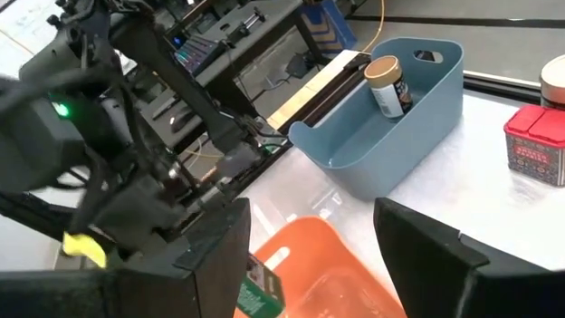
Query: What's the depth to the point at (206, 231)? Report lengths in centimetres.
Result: 7.7 cm.
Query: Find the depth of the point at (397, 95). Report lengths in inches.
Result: 20.3 in.
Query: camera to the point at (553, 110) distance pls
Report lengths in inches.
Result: 12.7 in.
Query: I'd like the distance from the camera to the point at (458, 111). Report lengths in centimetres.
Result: 45.2 cm.
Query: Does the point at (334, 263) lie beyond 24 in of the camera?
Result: No.
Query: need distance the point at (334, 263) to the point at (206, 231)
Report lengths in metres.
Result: 0.382 m.
